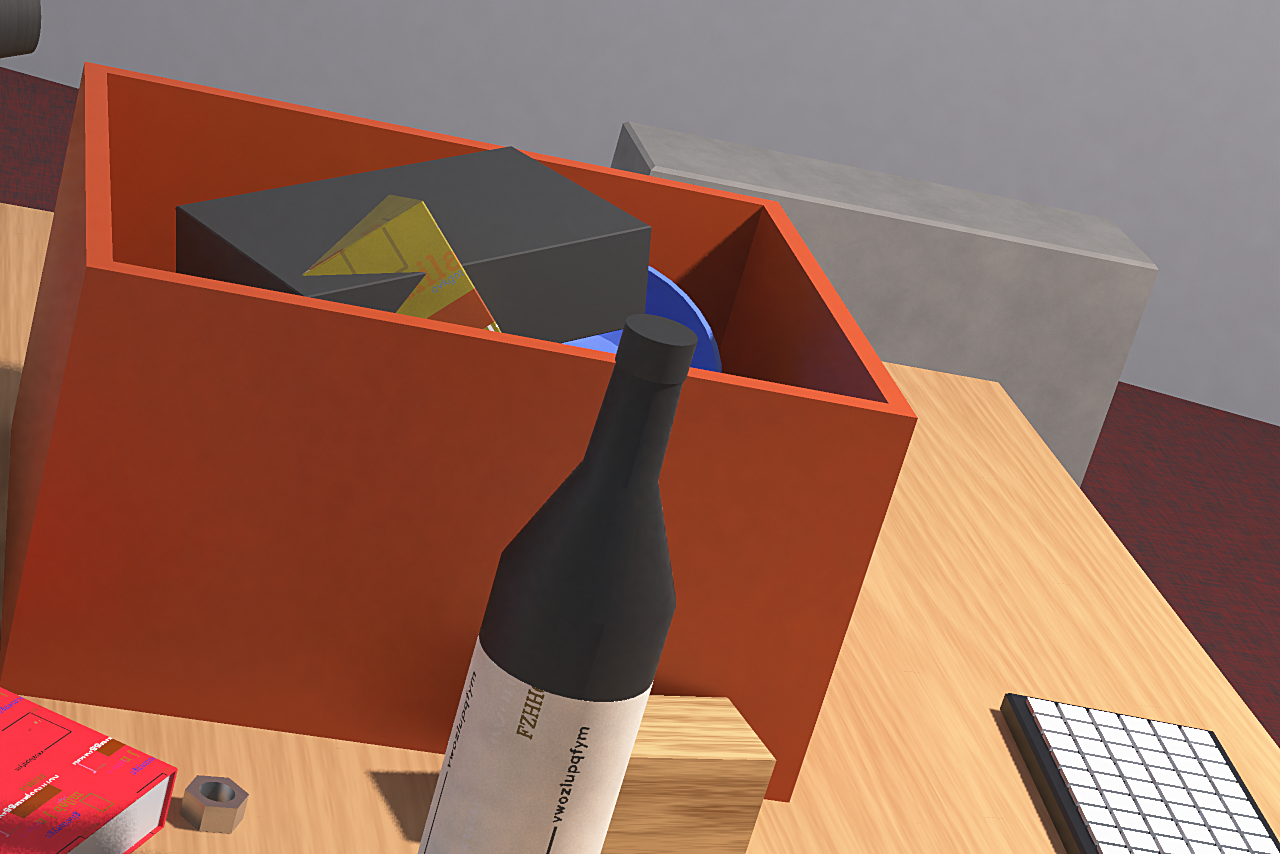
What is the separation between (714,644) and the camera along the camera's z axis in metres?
1.37

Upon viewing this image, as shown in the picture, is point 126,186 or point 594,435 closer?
point 594,435

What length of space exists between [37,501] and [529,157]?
358 mm

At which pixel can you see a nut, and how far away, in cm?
(214, 804), 124.7 cm

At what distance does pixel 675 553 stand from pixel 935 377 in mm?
768

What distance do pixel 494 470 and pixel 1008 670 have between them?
45.3 cm

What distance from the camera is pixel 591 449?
1.13 m

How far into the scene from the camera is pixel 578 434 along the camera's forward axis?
4.298 ft

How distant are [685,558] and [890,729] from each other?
0.24 metres

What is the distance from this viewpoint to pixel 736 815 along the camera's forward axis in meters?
1.35

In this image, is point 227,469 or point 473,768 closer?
point 473,768

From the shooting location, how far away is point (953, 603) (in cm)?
170.6

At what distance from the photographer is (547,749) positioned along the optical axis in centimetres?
114.3

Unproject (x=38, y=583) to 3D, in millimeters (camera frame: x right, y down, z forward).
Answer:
(-280, 73, 1292)

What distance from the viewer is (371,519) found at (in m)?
1.31

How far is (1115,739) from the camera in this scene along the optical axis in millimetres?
1552

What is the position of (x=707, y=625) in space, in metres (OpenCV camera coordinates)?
(0.033, 0.098, 1.367)

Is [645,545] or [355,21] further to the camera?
[355,21]
